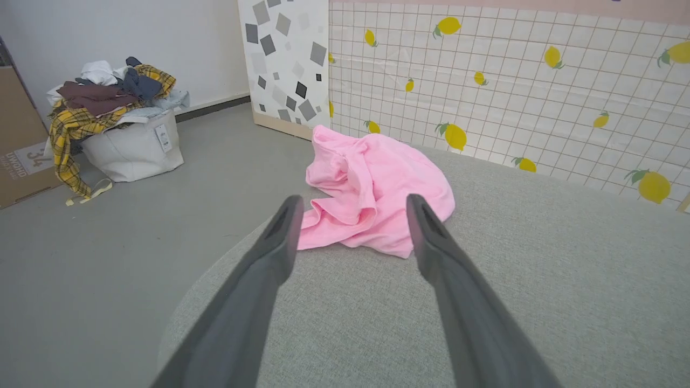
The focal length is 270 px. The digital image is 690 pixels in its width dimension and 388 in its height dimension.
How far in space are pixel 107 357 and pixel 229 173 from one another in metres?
0.747

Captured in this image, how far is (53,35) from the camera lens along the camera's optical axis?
1.044 meters

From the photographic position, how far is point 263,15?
1196mm

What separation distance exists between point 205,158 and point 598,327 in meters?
1.390

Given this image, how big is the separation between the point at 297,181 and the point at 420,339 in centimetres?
92.9

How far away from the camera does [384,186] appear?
0.324 meters

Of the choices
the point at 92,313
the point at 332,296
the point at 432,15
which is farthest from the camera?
the point at 432,15

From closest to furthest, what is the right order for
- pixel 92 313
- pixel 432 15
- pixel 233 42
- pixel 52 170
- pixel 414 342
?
1. pixel 414 342
2. pixel 92 313
3. pixel 432 15
4. pixel 52 170
5. pixel 233 42

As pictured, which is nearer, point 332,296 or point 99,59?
point 332,296

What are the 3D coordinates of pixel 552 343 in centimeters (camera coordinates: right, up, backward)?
(17.3, -13.1, -20.7)

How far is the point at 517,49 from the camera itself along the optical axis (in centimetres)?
77.5

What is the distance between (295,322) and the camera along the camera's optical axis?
0.238m

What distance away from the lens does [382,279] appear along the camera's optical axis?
0.266 m

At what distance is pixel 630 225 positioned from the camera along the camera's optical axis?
1.071 ft

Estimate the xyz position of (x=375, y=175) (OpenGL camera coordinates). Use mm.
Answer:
(43, 10, -336)

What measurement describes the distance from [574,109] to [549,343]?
839mm

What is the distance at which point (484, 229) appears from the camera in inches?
12.58

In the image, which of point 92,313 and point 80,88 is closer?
point 92,313

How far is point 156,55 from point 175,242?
114.5 centimetres

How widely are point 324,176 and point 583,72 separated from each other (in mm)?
829

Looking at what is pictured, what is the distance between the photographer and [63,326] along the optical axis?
59.3 cm

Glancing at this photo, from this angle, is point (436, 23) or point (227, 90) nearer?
point (436, 23)

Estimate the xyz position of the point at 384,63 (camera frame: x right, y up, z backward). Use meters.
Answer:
(0.165, 0.460, -1.013)
